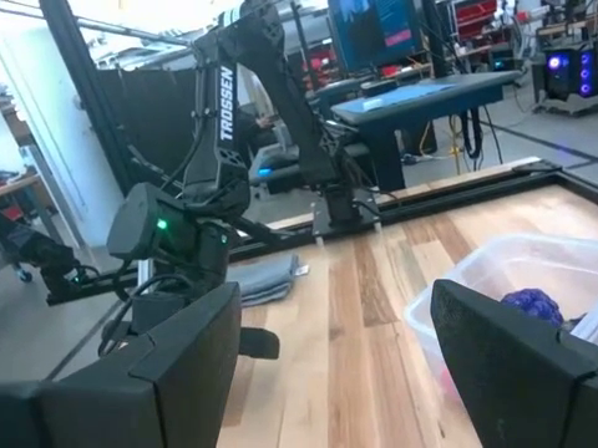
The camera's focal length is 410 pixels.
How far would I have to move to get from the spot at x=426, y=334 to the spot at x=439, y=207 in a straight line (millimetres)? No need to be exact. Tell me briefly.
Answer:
Approximately 455 mm.
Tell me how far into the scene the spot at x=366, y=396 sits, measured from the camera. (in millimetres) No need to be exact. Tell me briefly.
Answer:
Close to 379 mm.
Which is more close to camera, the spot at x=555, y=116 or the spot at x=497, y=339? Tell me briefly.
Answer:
Looks like the spot at x=497, y=339.
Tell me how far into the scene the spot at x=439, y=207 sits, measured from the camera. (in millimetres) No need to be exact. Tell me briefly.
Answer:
723 mm.
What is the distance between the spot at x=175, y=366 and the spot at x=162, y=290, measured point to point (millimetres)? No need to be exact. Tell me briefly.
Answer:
~359 mm
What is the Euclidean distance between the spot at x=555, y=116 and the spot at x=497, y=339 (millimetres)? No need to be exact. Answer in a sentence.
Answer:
They're about 5277 mm apart.
